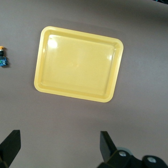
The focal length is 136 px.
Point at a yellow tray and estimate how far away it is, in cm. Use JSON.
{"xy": [80, 33], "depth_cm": 53.8}
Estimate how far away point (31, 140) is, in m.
0.62
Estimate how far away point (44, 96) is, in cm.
59.2
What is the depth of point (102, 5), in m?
0.54
